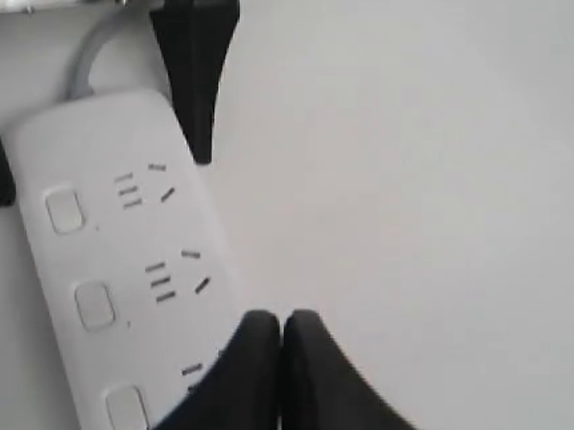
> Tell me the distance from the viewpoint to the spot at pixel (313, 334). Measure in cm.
10.4 cm.
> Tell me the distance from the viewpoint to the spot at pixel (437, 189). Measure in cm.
30.0 cm.
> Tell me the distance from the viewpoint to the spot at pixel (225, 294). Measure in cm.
24.7 cm.
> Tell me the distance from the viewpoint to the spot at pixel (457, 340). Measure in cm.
27.4 cm.
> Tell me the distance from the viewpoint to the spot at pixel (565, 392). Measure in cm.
27.0 cm.
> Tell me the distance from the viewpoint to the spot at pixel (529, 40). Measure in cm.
33.9 cm.
